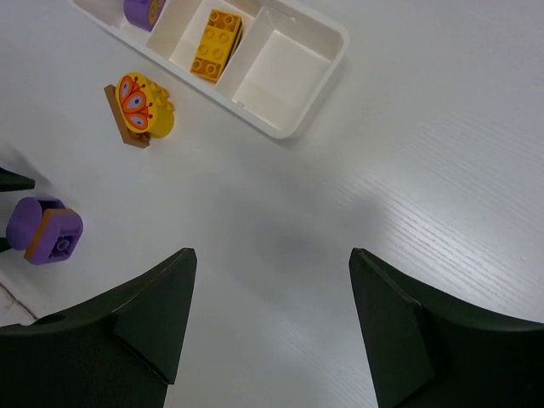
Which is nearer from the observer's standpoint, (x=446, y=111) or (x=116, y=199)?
(x=446, y=111)

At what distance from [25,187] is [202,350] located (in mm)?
257

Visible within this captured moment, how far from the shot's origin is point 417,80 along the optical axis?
11.48 inches

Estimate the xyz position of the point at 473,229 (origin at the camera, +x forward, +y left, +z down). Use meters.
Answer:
(0.280, -0.165, 0.018)

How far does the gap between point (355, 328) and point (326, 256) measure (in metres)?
0.070

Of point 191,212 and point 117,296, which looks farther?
point 191,212

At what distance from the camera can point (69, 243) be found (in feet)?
1.225

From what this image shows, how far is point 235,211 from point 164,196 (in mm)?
82

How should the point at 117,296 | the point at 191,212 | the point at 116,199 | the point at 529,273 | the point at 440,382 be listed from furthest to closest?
the point at 116,199
the point at 191,212
the point at 529,273
the point at 117,296
the point at 440,382

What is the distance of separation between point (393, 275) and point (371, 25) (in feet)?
0.902

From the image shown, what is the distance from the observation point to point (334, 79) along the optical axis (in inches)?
12.10

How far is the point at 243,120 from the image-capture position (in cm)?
33.2

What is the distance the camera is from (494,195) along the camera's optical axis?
276 mm

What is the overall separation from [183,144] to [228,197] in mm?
76

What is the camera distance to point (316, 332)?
1.026ft

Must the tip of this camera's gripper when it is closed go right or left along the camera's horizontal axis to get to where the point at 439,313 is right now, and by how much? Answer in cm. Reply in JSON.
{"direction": "right", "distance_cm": 4.0}

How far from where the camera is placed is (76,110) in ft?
1.262

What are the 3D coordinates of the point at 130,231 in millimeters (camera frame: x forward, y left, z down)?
(365, 162, 26)

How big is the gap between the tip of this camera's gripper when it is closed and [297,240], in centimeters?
17.0

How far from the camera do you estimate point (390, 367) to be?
0.100 m

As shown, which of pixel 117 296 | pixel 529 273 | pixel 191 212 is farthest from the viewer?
pixel 191 212

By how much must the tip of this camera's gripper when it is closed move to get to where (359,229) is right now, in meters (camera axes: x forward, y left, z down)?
(0.155, -0.076, -0.003)

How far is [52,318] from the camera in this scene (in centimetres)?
7.5

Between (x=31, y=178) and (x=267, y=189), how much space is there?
0.264 meters

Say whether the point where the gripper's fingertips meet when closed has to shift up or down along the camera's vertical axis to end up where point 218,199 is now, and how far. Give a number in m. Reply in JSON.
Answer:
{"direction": "up", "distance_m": 0.030}

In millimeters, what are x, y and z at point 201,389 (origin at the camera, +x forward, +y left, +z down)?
(343, 80, 188)

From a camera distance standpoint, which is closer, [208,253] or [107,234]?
[208,253]
